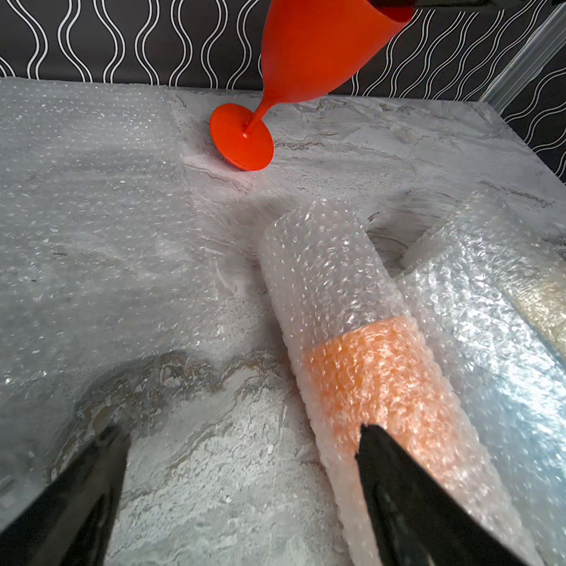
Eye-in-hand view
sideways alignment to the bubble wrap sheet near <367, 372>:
0.070 metres right.
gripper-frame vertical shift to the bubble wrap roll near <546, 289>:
0.039 metres down.
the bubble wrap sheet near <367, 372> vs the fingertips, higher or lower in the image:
Higher.
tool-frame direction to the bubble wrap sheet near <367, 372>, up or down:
Down.
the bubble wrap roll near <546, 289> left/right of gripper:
Right.
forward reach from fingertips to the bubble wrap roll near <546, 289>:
0.155 metres.
